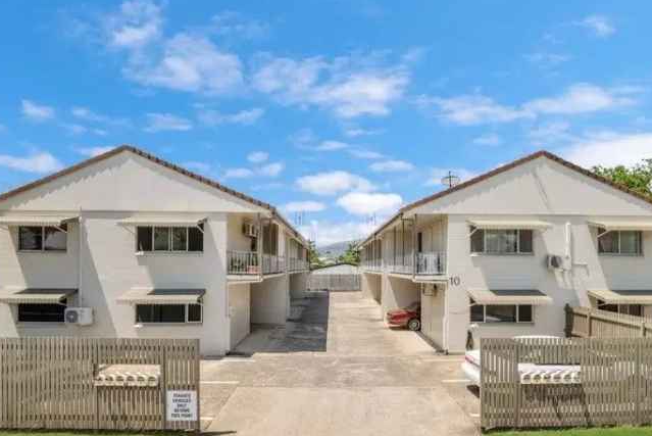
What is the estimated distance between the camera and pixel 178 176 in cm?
2095

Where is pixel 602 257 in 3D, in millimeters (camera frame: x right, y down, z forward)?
(10944, 1579, 21151)

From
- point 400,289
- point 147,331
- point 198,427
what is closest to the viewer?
point 198,427

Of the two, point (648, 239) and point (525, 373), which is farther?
point (648, 239)

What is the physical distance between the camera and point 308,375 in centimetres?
1649

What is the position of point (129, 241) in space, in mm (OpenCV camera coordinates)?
(-7450, 893, 20772)

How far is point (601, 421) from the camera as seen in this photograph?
10.9 m

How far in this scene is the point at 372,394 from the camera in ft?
46.2

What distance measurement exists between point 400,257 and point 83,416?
20.5 m

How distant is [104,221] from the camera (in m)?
20.8

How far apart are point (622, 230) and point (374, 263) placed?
850 inches

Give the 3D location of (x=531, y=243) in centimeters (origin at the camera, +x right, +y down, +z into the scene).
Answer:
(807, 101, 2110)

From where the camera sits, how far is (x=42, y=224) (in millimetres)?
20141

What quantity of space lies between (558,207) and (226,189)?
1300 cm

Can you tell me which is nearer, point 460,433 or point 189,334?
point 460,433

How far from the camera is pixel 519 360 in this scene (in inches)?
427

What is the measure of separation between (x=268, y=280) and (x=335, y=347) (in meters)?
8.15

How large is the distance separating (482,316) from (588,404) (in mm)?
9749

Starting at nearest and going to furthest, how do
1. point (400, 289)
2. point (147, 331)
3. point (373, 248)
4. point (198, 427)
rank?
point (198, 427)
point (147, 331)
point (400, 289)
point (373, 248)

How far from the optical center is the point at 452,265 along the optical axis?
68.2 ft

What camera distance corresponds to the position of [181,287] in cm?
2058

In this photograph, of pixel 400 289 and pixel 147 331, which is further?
pixel 400 289

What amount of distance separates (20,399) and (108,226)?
1062 cm
